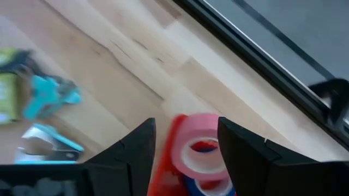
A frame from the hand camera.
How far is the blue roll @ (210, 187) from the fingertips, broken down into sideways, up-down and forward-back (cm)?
2.8 cm to the right, 10.0 cm down and 4.7 cm forward
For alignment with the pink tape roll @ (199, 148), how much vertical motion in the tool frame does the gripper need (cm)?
6.0 cm down
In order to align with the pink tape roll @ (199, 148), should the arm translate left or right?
Right
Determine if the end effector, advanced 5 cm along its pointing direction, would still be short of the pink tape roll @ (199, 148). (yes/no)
Yes
